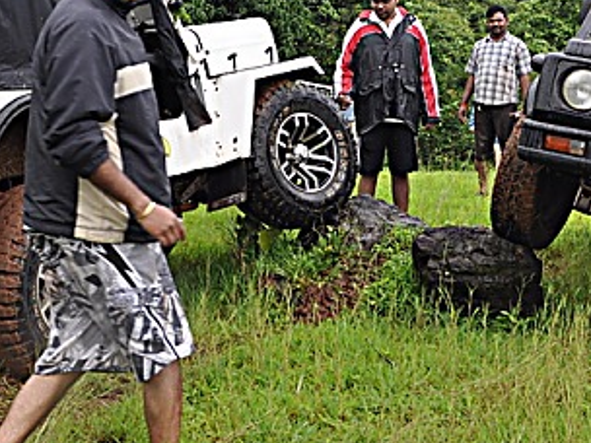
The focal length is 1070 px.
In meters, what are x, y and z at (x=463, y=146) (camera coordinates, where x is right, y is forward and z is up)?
(4.57, 29.12, 2.05)

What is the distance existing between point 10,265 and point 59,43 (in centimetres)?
187

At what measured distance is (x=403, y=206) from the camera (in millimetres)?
8464

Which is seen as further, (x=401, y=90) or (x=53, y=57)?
(x=401, y=90)

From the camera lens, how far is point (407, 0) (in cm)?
3494

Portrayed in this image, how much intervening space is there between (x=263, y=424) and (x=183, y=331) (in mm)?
933

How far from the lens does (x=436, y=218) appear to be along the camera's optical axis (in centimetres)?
923

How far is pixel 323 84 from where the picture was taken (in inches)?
291

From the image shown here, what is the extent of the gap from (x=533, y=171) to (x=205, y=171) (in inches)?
75.7

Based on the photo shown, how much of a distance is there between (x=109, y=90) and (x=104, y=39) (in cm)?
17

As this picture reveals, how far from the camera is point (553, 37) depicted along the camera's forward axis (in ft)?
113

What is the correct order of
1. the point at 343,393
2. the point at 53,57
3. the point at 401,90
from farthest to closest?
the point at 401,90
the point at 343,393
the point at 53,57

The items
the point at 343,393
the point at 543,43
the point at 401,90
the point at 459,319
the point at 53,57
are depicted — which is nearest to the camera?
the point at 53,57

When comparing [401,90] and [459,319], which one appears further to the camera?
[401,90]

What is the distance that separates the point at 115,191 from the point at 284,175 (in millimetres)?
3402

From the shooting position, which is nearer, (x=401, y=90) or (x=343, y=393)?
(x=343, y=393)

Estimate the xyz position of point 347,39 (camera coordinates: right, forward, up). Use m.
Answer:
(0.40, 8.25, 1.41)

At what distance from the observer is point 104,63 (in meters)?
3.32

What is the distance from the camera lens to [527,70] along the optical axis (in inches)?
425

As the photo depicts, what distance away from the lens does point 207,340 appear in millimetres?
5564

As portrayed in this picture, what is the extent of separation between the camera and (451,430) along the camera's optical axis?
416 cm

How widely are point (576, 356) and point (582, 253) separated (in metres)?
2.58

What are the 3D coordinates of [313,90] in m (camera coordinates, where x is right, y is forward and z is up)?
(0.12, 6.84, 0.84)
